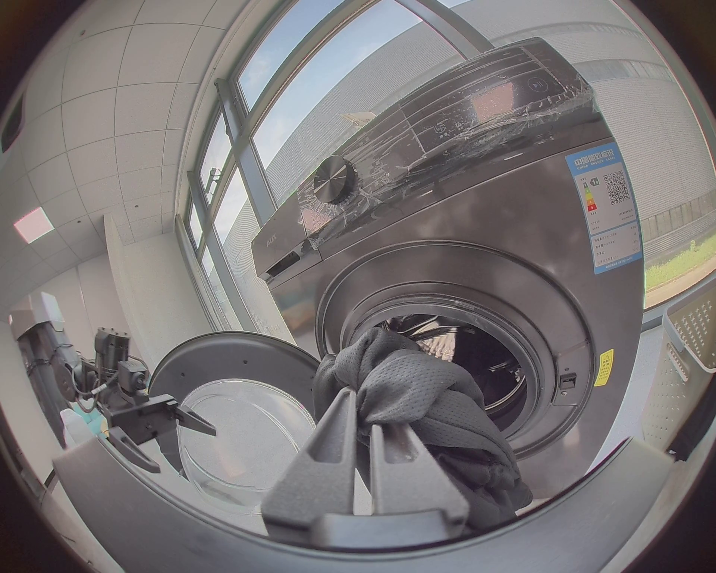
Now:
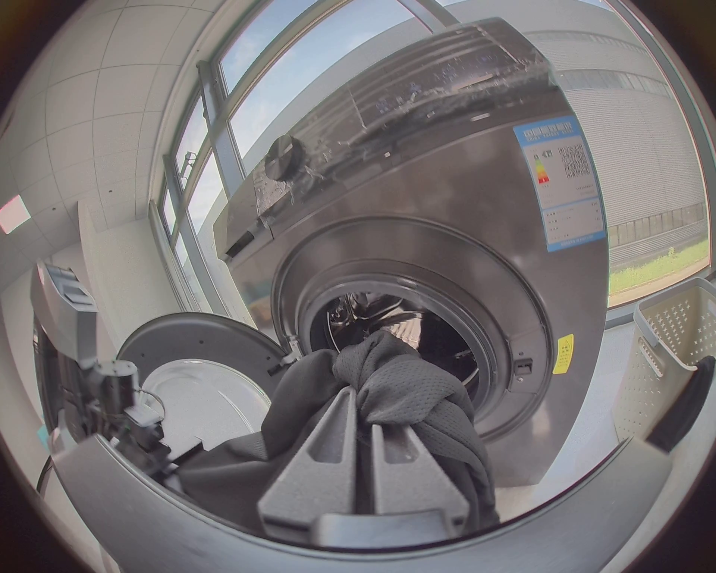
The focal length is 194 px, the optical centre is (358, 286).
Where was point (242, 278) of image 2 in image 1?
[284, 297]
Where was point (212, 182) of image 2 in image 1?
[236, 197]
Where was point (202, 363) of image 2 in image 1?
[246, 383]
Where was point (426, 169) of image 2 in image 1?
[486, 196]
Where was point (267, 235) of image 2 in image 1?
[315, 256]
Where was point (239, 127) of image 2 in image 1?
[260, 143]
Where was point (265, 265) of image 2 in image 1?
[310, 285]
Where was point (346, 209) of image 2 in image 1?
[404, 234]
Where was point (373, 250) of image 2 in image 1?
[430, 273]
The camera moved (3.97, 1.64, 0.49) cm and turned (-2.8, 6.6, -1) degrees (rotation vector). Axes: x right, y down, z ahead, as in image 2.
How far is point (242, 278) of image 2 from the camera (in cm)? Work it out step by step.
In image 1: (284, 297)
Lens distortion: too large to triangulate
Depth: about 36.3 cm
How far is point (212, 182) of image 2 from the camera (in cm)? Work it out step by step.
In image 1: (236, 197)
Lens distortion: too large to triangulate
Depth: about 140.7 cm
